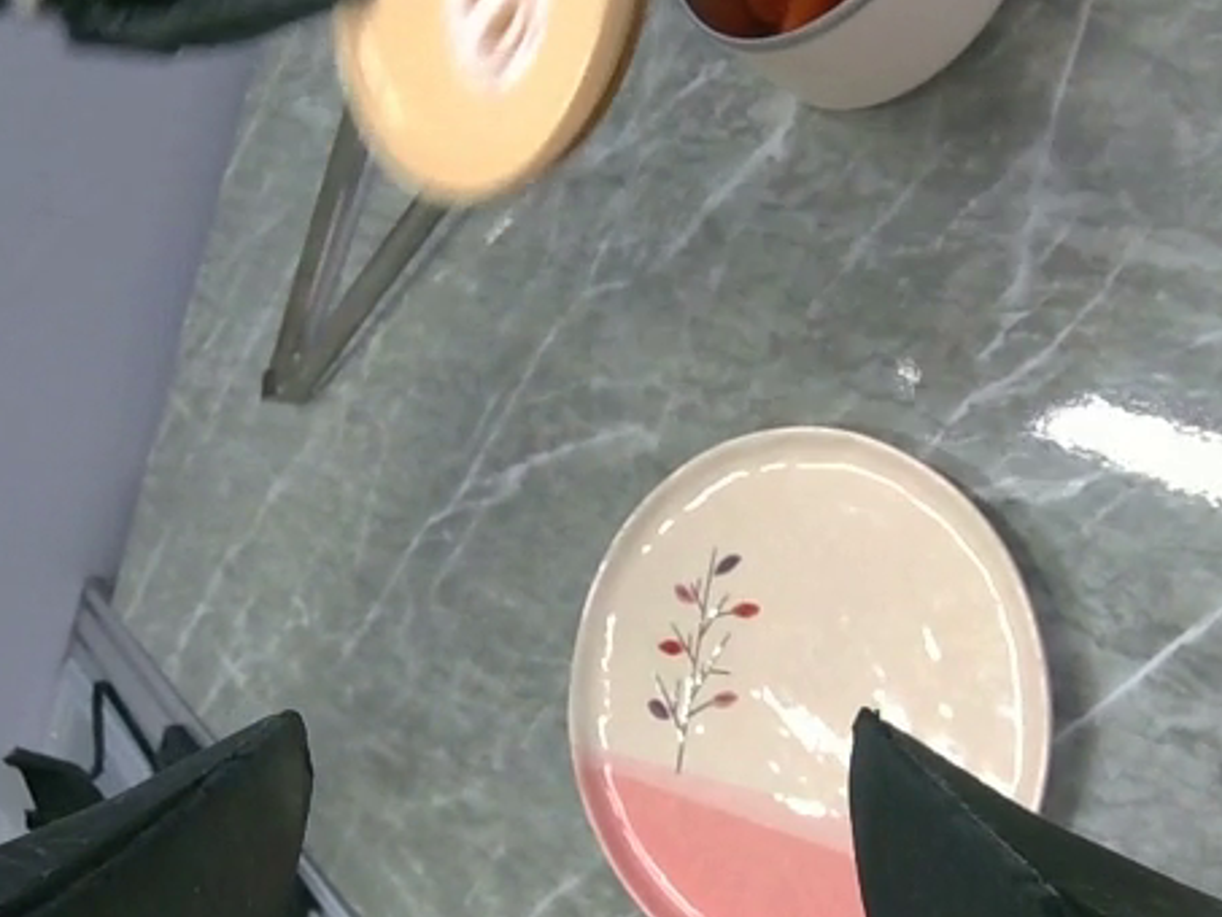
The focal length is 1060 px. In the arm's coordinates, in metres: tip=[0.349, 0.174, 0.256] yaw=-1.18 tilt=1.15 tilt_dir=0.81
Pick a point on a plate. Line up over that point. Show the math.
Plate: pixel (802, 575)
Where the gripper would land: (1131, 732)
Offset right in the picture ≈ -0.111 m
Offset up in the picture ≈ 0.059 m
Picture right, in the arm's axes = (cos(yaw), sin(yaw)) = (cos(-1.18), sin(-1.18)) = (0.381, -0.925)
Picture up, in the arm's axes = (-sin(yaw), cos(yaw)) = (0.925, 0.381)
Move = offset right × picture right + offset up × picture up = -0.111 × (0.381, -0.925) + 0.059 × (0.925, 0.381) = (0.012, 0.125) m
Target = tip + move = (0.349, 0.174) + (0.012, 0.125) = (0.361, 0.299) m
Length of the move = √(0.012² + 0.125²) = 0.126 m
Lined up to begin with (within 0.02 m)? 0.126 ≥ 0.02, so no
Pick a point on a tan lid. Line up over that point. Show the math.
Tan lid: pixel (478, 74)
Where the gripper would land: (1131, 732)
Offset right in the picture ≈ -0.096 m
Offset up in the picture ≈ 0.173 m
Picture right, in the arm's axes = (cos(yaw), sin(yaw)) = (cos(-1.18), sin(-1.18)) = (0.381, -0.925)
Picture up, in the arm's axes = (-sin(yaw), cos(yaw)) = (0.925, 0.381)
Move = offset right × picture right + offset up × picture up = -0.096 × (0.381, -0.925) + 0.173 × (0.925, 0.381) = (0.123, 0.155) m
Target = tip + move = (0.349, 0.174) + (0.123, 0.155) = (0.472, 0.329) m
Length of the move = √(0.123² + 0.155²) = 0.198 m
Lined up to begin with (within 0.02 m)? 0.198 ≥ 0.02, so no
